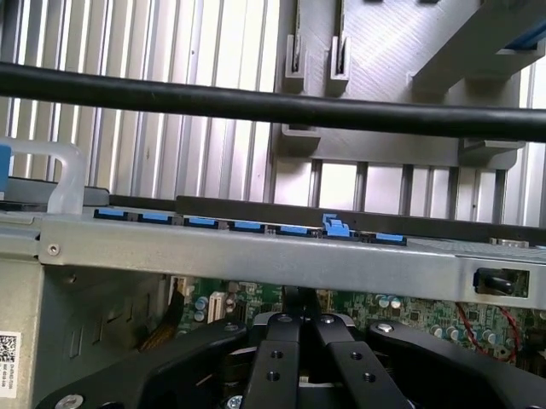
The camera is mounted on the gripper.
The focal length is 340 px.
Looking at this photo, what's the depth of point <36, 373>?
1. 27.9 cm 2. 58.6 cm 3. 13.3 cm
3
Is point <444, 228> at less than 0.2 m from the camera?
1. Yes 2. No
2
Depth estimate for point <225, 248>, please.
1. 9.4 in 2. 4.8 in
2
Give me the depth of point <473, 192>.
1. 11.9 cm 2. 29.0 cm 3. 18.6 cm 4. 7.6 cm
2
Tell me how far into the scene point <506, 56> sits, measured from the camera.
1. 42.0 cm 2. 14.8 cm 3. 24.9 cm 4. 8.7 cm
3
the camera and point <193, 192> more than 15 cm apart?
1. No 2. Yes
2
